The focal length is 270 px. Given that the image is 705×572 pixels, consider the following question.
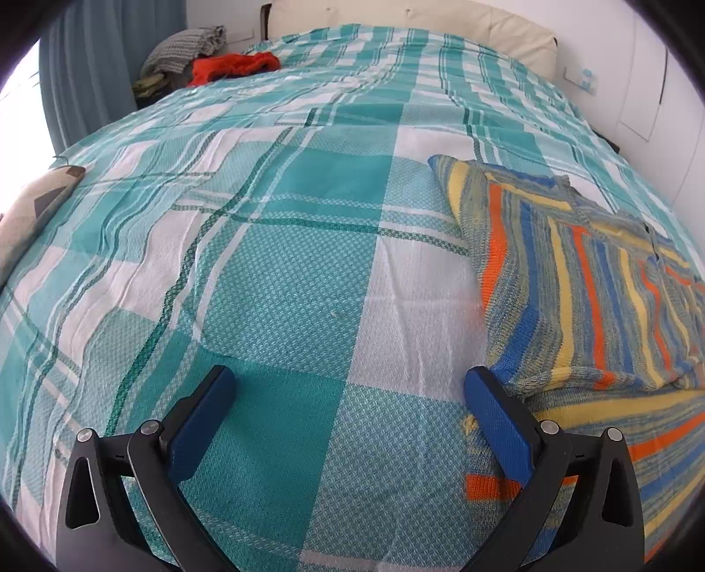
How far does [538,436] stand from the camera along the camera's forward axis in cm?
5.6

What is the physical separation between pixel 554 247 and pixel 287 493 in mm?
186

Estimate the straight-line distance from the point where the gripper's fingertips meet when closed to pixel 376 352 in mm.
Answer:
37

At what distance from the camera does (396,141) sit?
20.4cm

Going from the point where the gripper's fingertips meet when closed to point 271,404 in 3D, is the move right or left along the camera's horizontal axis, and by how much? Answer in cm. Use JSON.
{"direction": "left", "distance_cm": 2.8}

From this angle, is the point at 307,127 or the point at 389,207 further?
the point at 307,127

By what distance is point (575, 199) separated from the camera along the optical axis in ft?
0.552

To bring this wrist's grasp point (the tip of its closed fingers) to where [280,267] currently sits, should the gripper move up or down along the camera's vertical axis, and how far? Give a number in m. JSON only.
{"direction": "up", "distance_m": 0.046}

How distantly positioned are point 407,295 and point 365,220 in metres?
0.050

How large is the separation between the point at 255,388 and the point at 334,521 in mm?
57

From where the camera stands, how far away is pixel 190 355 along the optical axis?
0.098 m

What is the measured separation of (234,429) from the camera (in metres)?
0.085

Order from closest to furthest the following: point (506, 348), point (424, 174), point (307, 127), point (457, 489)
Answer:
point (457, 489) → point (506, 348) → point (424, 174) → point (307, 127)

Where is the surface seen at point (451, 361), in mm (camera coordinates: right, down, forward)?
(38, 26, 95)

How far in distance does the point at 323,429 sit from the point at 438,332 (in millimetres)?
56

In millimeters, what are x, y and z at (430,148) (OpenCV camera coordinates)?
(67, -120, 199)

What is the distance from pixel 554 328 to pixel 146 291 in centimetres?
19.6

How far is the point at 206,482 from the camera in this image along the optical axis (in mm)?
72

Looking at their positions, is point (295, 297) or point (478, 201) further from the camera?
point (478, 201)

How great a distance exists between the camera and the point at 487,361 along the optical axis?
0.312 feet

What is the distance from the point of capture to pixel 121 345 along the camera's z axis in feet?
0.303

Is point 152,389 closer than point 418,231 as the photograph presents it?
Yes

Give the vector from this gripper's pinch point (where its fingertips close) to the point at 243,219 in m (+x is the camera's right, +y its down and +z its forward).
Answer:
(-0.058, -0.075, 0.008)

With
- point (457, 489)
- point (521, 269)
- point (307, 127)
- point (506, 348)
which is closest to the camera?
point (457, 489)

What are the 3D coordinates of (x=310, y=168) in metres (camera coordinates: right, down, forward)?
(-0.027, -0.084, 0.171)

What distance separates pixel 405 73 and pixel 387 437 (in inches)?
37.81

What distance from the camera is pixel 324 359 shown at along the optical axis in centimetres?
9.6
